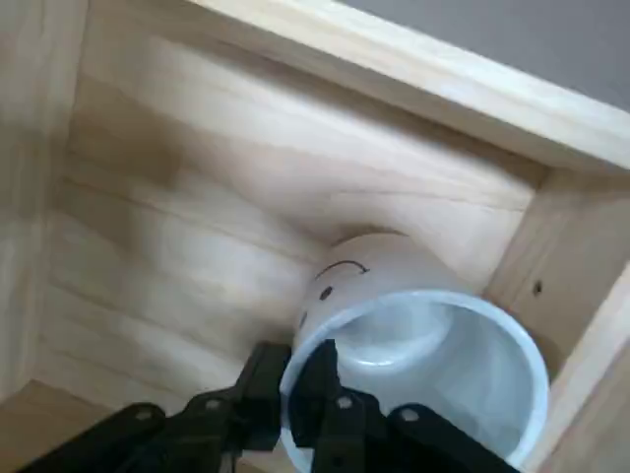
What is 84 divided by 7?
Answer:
It is 12
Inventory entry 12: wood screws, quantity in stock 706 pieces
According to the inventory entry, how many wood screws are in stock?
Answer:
706 pieces
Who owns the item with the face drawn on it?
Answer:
The photo can't tell us who owns it.
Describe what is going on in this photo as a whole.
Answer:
A black gripper reaches in from the bottom of the view, with one of its fingers inside the rim of a white cup. The cup is decorated with a simple dark face and sits inside a pale wooden box or drawer. Soft shadows fall across the wood, and a plain grey area shows at the top right.
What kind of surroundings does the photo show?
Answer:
It shows the inside of a box or drawer made of light-coloured wood.
Estimate the distance from the camera to the white cup seen at (433, 345). Tell me briefly.
Answer:
Approximately 19.5 cm.
